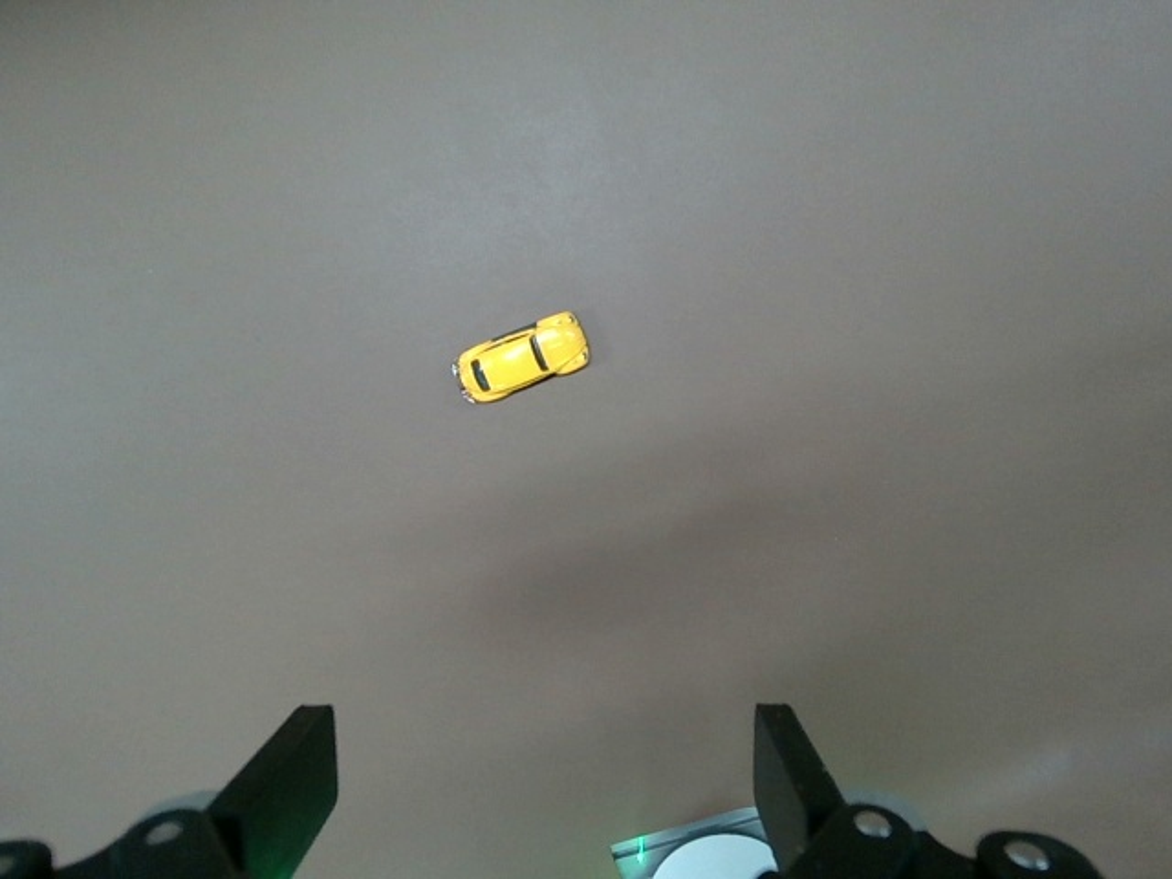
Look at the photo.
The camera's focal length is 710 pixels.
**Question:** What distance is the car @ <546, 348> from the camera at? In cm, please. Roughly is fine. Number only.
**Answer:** 56

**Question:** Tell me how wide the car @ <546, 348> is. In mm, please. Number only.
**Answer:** 45

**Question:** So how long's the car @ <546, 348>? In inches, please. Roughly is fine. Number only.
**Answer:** 4

